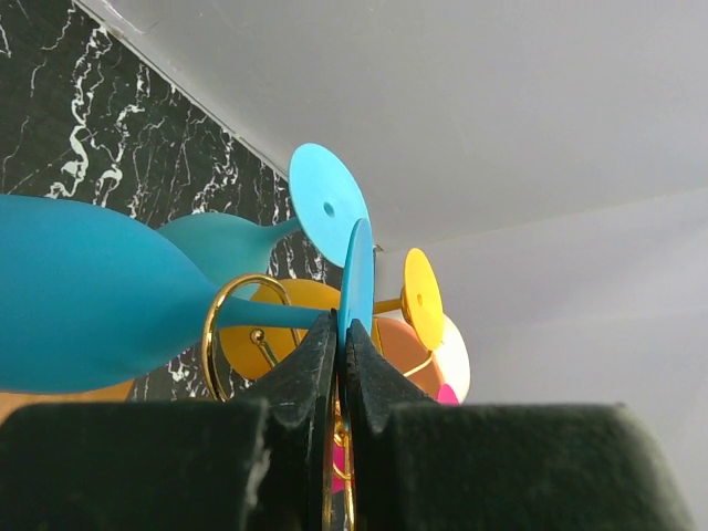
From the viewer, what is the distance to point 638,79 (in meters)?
0.623

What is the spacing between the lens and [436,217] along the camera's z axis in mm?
983

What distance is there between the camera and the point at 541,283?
2.963 ft

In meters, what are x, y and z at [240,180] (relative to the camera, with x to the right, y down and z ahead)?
(-0.168, -0.139, 0.690)

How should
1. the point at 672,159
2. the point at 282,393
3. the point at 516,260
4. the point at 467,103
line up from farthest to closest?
the point at 516,260
the point at 672,159
the point at 467,103
the point at 282,393

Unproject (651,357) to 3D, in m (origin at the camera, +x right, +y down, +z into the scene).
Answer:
(0.532, 0.156, 0.747)

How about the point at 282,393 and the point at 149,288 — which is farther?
the point at 149,288

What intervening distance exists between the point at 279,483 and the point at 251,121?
72.9 cm

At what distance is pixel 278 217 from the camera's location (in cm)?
76.1

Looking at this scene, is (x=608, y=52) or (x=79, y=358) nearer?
(x=79, y=358)

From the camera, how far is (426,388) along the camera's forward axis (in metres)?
0.596

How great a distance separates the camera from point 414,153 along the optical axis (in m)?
0.784

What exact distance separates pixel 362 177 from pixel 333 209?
62.4cm

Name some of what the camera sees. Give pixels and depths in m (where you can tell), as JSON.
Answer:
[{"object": "blue wine glass", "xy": [90, 292]}, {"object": "thin blue foot disc", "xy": [356, 271], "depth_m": 0.152}]

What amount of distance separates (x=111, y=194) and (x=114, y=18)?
0.760ft

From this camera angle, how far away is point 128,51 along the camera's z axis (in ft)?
1.790

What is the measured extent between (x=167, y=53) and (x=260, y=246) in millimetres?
464

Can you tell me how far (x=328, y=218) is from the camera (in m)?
0.239
